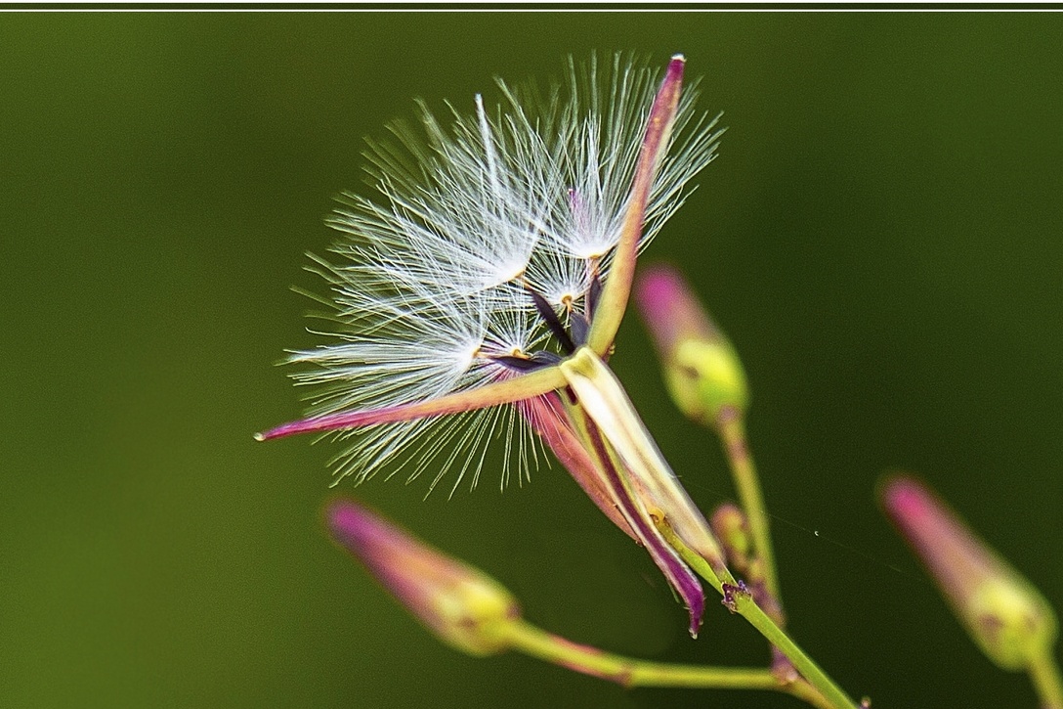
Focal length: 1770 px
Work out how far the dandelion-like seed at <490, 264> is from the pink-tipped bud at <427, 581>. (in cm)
Straight line: 1.8 centimeters.
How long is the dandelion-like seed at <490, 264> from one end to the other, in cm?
Roughly 1.9 centimeters.
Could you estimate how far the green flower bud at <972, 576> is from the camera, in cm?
Approximately 7.3 centimeters.
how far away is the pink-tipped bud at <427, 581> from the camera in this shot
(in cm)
Depth: 7.7 centimeters.
